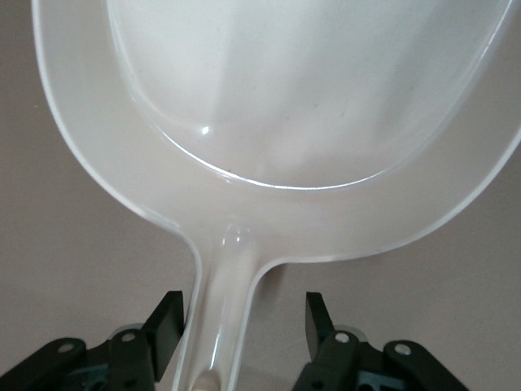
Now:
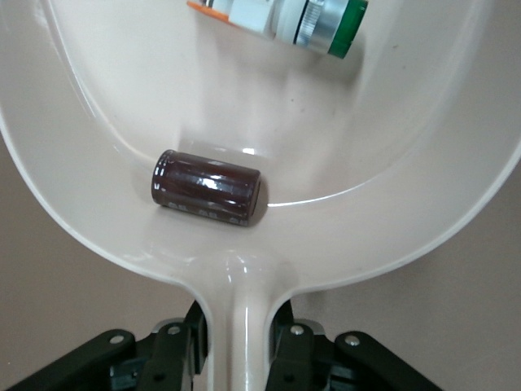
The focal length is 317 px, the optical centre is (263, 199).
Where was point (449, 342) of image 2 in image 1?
[347, 289]
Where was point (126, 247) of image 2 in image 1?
moved
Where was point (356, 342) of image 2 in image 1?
on the gripper
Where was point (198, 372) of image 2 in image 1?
on the gripper
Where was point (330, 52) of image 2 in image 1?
out of view
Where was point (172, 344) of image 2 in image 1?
on the gripper
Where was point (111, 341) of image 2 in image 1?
on the gripper
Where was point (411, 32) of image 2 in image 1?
out of view
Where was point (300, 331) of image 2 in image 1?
on the gripper
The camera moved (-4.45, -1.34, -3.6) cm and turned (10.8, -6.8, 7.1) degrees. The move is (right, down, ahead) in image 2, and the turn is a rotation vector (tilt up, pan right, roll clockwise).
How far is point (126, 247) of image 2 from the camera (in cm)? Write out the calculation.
In image 1: it moved, so can't triangulate
Depth ≈ 14.6 cm
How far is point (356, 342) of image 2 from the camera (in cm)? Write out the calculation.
In image 1: it moves with the camera, so can't triangulate
Depth ≈ 10.7 cm
